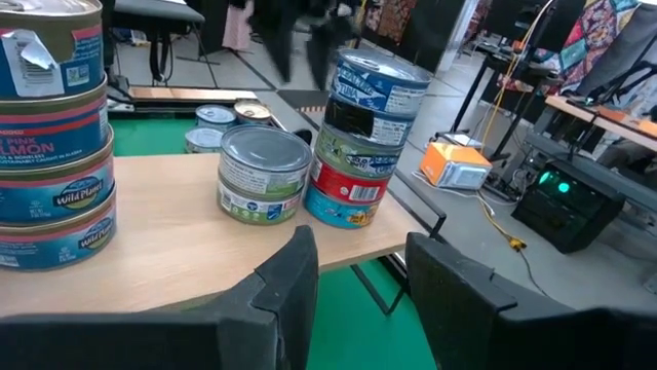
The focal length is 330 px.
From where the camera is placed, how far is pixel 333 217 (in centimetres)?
33.6

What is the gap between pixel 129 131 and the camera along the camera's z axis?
664 millimetres

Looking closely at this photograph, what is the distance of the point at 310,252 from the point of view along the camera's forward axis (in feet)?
0.285

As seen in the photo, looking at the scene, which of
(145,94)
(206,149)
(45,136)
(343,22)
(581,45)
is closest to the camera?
(45,136)

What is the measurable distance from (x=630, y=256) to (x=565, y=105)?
56.95 inches

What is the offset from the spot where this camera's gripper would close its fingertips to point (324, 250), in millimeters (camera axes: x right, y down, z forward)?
(-17, 43, 203)

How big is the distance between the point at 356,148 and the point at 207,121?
1.698 ft

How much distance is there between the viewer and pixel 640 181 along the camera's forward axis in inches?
96.47

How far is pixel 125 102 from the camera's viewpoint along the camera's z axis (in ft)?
2.312

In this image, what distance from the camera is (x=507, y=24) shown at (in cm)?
279.2

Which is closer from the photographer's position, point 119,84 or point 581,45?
point 119,84

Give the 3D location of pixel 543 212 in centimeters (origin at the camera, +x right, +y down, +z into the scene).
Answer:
(167.7, 22.2, 262.2)

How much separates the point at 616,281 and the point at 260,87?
3.383 meters

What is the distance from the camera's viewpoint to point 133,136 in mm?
650

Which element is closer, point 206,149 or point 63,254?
point 63,254

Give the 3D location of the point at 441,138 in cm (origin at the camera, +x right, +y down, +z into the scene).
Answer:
(106.7, -44.5, 323.4)

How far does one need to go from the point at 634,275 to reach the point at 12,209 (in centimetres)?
348.1

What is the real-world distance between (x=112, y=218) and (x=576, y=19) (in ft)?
10.692

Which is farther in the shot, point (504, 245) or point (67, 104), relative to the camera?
point (504, 245)

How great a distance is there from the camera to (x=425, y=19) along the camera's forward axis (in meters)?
5.454

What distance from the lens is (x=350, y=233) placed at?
341 mm

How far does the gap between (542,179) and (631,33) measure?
240.4cm

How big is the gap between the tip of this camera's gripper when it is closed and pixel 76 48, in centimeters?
17.7

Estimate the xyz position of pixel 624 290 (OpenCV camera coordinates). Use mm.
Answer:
(2072, 752, 2337)

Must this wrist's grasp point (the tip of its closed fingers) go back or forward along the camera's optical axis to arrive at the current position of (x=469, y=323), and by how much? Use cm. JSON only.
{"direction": "back", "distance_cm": 4.3}

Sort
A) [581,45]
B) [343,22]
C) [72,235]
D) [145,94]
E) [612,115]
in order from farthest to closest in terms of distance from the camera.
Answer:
[581,45] → [612,115] → [145,94] → [343,22] → [72,235]

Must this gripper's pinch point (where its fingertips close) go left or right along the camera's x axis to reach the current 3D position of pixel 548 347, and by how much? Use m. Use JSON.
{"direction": "right", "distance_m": 0.020}
